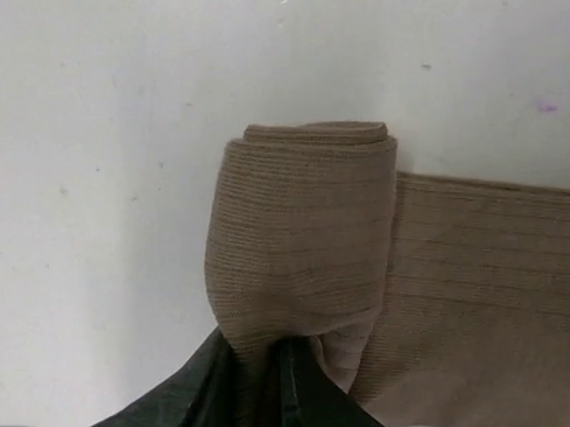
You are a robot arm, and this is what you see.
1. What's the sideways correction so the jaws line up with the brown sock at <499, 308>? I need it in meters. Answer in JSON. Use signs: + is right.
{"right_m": 0.063}
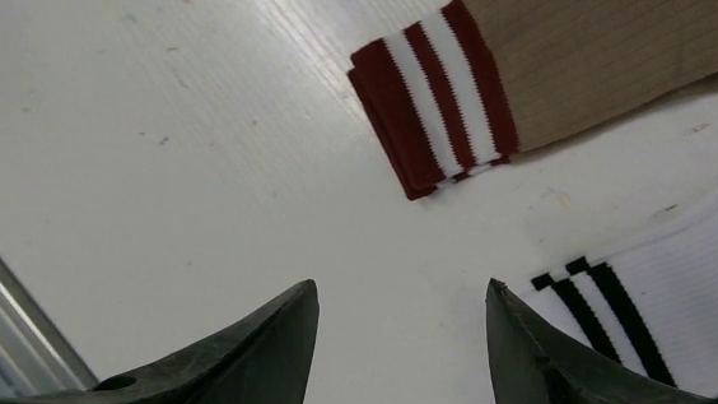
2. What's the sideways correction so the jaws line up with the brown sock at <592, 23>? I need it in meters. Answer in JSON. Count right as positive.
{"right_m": 0.076}
